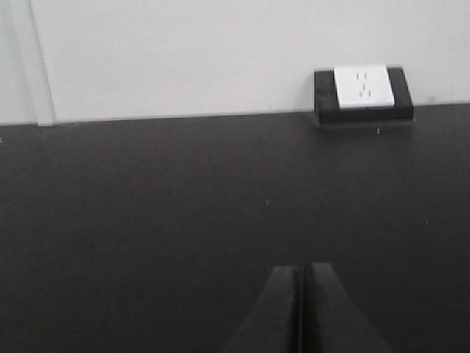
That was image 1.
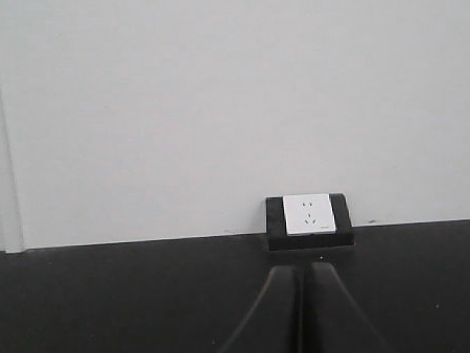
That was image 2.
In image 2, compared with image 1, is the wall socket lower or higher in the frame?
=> lower
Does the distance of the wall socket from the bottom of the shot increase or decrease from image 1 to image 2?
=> decrease
